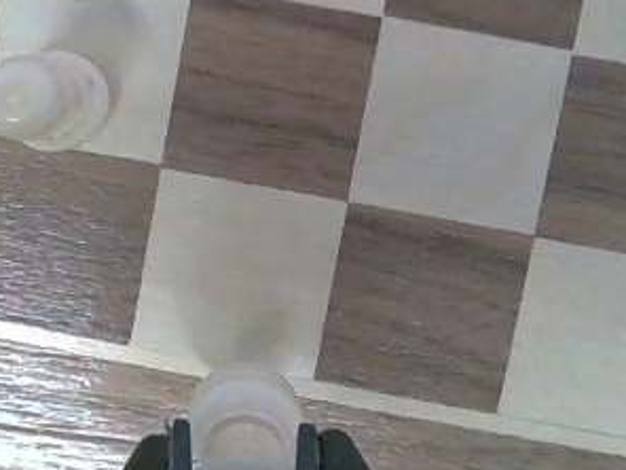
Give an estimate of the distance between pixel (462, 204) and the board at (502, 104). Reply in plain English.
It's about 1.7cm.
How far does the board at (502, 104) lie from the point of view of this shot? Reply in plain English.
The board at (502, 104) sits about 13.5cm away.
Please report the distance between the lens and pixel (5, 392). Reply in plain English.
13.4cm.
